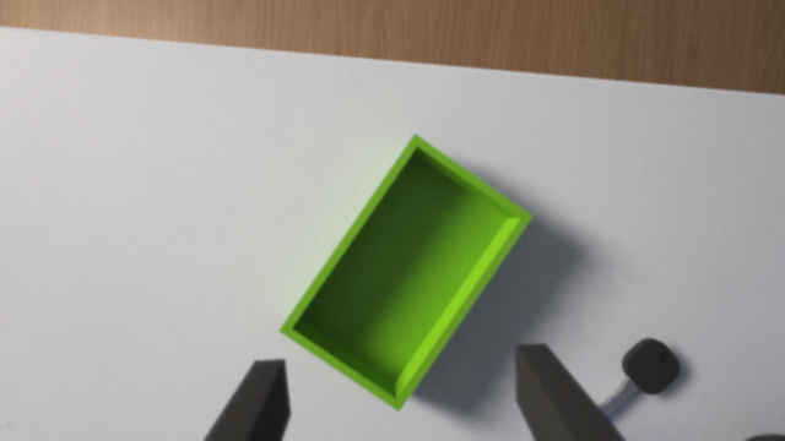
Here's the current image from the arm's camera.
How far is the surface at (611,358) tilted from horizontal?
0 degrees
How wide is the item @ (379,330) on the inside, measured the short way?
4.7 cm
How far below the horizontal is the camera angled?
88 degrees
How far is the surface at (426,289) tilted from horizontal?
0 degrees
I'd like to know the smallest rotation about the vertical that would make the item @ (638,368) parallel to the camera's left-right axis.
40 degrees
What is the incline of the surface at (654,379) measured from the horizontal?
0 degrees
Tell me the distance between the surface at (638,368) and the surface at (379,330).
10.8 cm
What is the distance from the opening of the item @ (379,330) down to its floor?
1.7 cm
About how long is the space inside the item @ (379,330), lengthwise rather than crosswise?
8.1 cm
